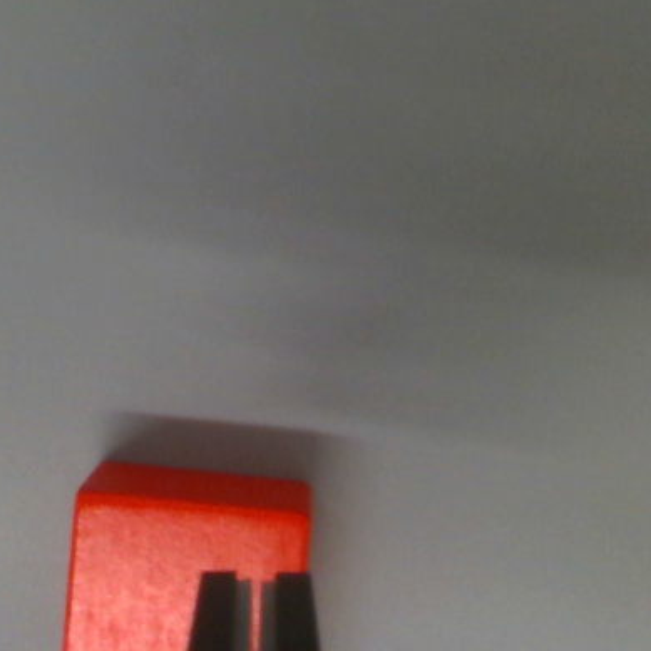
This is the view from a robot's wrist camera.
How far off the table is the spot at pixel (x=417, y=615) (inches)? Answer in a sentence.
It's 0.0 inches up.
